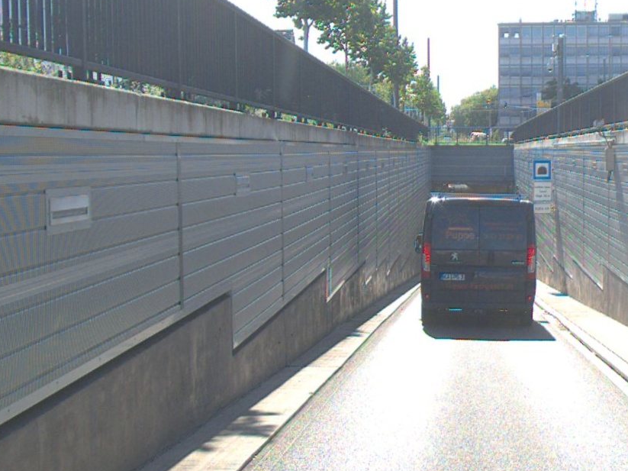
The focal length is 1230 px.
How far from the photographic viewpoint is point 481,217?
20.8m

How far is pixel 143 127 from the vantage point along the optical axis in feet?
26.8

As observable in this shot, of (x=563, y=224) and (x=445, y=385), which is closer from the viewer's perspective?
(x=445, y=385)

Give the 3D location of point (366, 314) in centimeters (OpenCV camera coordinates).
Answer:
(105, 150, 2487)

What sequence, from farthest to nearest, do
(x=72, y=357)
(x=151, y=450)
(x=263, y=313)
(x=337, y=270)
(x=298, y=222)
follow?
(x=337, y=270) → (x=298, y=222) → (x=263, y=313) → (x=151, y=450) → (x=72, y=357)

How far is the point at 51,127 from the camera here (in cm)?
644

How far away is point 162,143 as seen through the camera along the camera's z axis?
845 cm

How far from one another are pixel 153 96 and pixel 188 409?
91.9 inches

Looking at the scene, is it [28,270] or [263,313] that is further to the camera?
[263,313]

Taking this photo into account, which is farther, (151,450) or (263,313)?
(263,313)

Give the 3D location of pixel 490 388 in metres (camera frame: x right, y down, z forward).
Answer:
(1.79, 1.50, 12.49)

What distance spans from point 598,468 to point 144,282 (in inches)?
126

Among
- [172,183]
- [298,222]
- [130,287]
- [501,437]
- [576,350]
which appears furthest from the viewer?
[576,350]

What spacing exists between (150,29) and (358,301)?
14.8 m

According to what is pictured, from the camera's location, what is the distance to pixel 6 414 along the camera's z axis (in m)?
5.62

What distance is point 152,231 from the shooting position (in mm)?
8159

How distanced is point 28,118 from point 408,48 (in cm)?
5275

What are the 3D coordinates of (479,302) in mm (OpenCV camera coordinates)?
(2795, 1091, 20765)

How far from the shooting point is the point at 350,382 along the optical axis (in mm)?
13104

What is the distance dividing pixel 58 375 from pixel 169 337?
7.71 ft

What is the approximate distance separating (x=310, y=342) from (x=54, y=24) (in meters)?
9.42

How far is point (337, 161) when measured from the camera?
19811mm

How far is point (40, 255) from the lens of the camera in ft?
20.0
